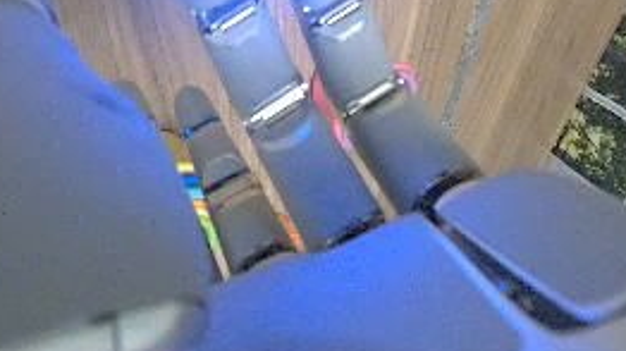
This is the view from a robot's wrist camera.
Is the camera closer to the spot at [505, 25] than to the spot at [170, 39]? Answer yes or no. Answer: no
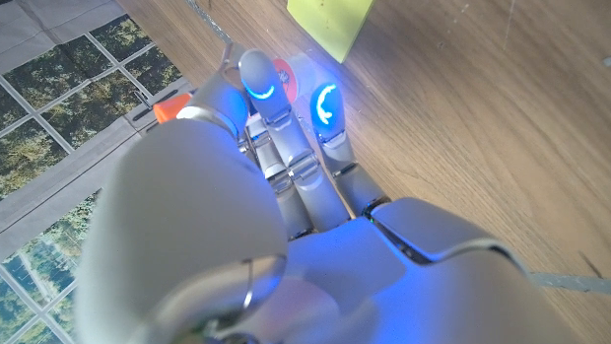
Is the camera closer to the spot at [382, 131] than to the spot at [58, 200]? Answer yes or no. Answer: yes
